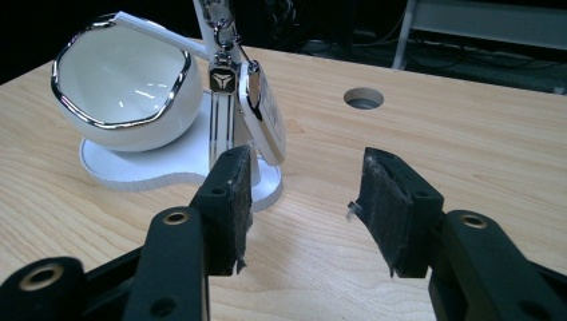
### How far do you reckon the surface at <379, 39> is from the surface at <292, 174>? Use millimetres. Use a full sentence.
Measured point to point, the surface at <379, 39> and the surface at <292, 174> are 1818 mm apart.

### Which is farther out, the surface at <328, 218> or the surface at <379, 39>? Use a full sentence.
Depth comparison of the surface at <328, 218> and the surface at <379, 39>: the farther is the surface at <379, 39>.

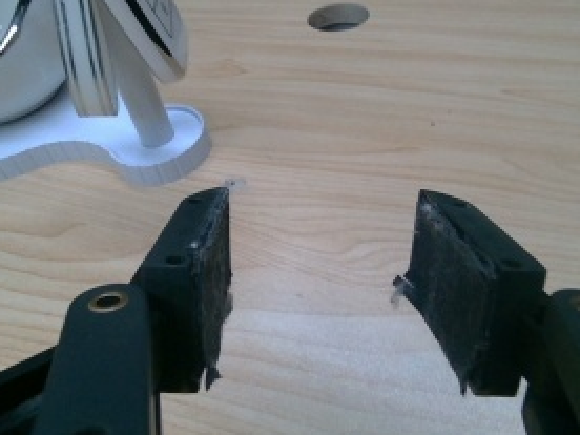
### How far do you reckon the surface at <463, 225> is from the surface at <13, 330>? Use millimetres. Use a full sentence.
Measured point to point, the surface at <463, 225> and the surface at <13, 330> are 206 mm apart.

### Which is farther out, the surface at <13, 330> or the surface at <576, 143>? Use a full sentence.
Depth comparison of the surface at <13, 330> and the surface at <576, 143>: the farther is the surface at <576, 143>.

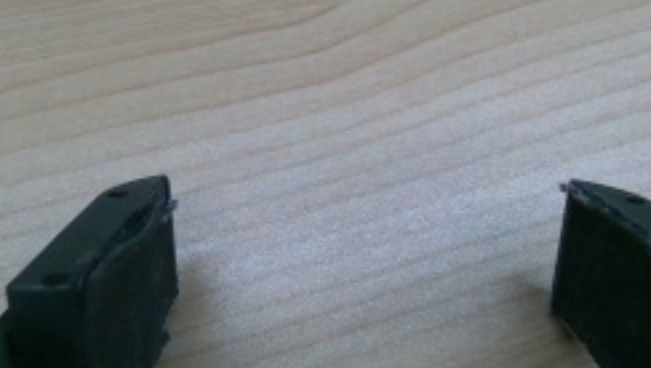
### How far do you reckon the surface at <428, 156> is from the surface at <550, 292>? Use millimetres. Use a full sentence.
Measured point to point, the surface at <428, 156> and the surface at <550, 292> are 37 mm apart.

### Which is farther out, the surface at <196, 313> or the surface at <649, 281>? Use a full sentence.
Depth comparison of the surface at <196, 313> and the surface at <649, 281>: the farther is the surface at <196, 313>.

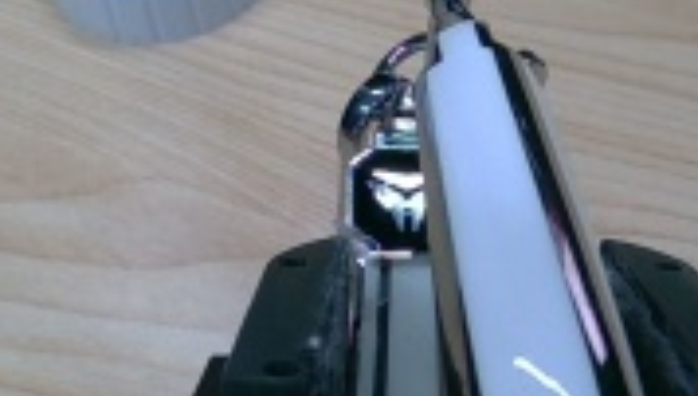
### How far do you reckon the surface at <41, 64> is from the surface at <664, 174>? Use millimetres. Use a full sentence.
Measured point to point, the surface at <41, 64> and the surface at <664, 174> are 151 mm apart.

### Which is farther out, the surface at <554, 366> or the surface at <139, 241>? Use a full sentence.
Depth comparison of the surface at <554, 366> and the surface at <139, 241>: the farther is the surface at <139, 241>.

